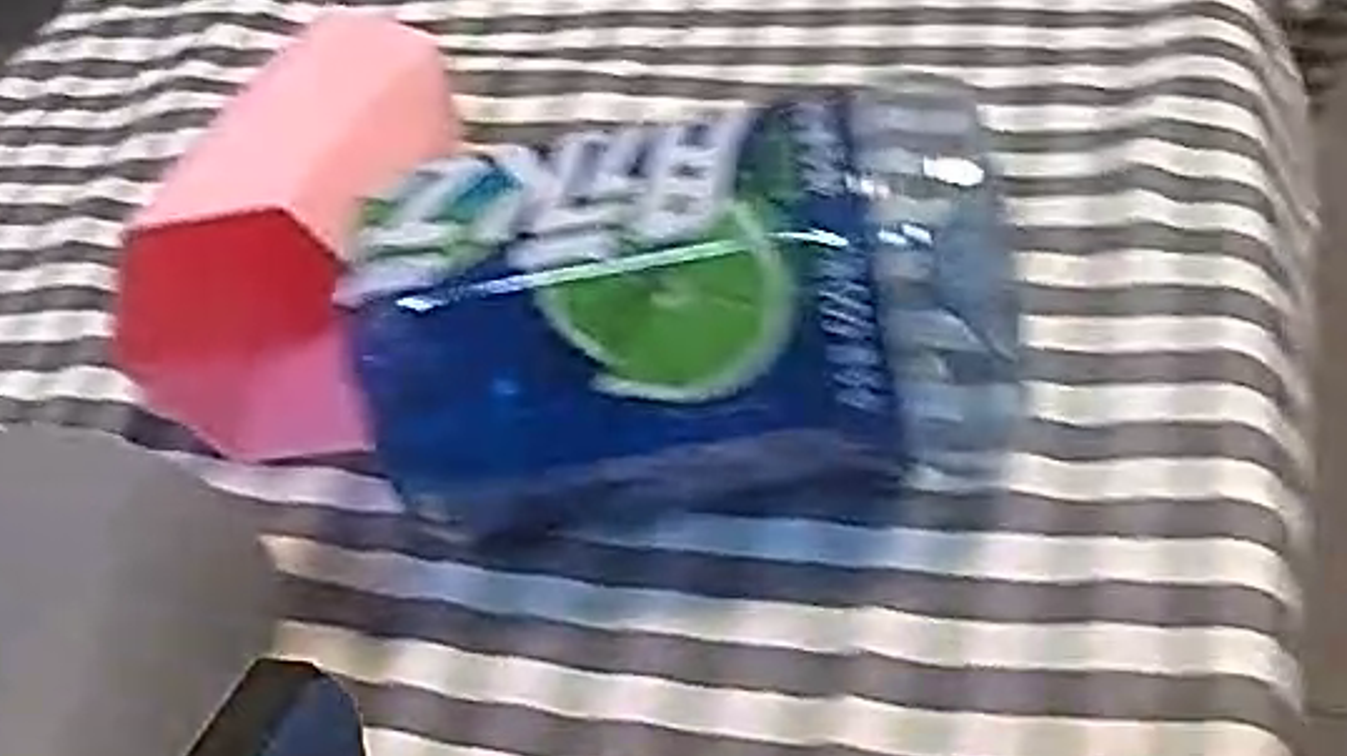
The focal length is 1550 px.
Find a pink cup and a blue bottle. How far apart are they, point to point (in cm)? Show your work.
Pink cup: at (236, 346), depth ≈ 28.9 cm
Blue bottle: at (724, 301), depth ≈ 24.3 cm
Gap in the image plane ≈ 10.4 cm
Depth gap = 28.9 − 24.3 = 4.6 cm
Straight-line distance = √(gap in the image plane² + depth gap²) = √(10.4² + 4.6²) = 11.4 cm
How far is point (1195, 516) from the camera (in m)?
0.269
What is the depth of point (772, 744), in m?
0.243
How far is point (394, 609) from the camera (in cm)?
27.2
